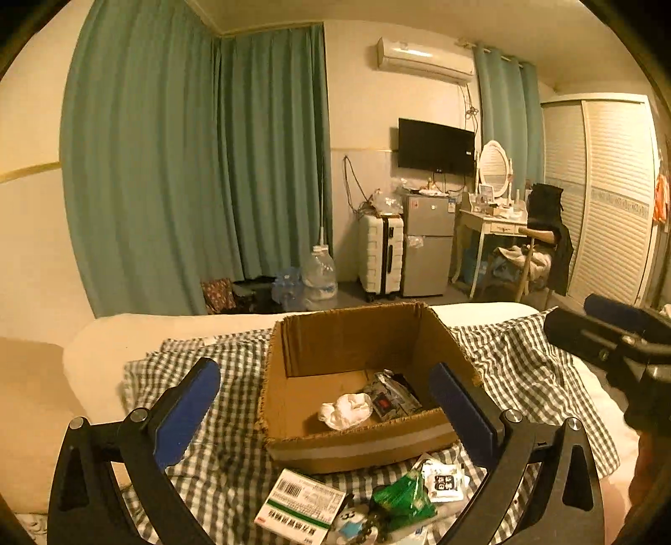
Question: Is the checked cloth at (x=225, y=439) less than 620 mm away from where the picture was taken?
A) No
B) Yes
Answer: B)

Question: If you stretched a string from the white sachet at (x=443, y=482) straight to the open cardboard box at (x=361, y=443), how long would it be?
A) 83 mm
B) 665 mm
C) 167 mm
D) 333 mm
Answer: C)

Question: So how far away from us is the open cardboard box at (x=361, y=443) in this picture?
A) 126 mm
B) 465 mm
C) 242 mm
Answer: C)

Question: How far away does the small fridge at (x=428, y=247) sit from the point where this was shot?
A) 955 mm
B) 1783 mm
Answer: B)

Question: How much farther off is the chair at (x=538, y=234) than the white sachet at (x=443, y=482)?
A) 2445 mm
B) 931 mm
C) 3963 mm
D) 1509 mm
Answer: B)

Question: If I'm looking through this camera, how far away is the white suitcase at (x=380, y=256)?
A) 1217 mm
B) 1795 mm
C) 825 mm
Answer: B)

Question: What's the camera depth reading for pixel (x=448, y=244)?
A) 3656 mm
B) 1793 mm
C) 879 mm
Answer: B)

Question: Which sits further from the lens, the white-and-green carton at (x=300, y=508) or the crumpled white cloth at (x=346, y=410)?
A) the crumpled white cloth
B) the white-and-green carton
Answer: A)

